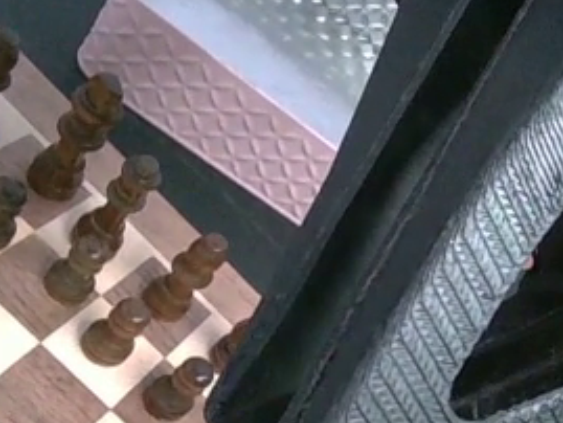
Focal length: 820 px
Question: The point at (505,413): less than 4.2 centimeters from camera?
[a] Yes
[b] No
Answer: [b]

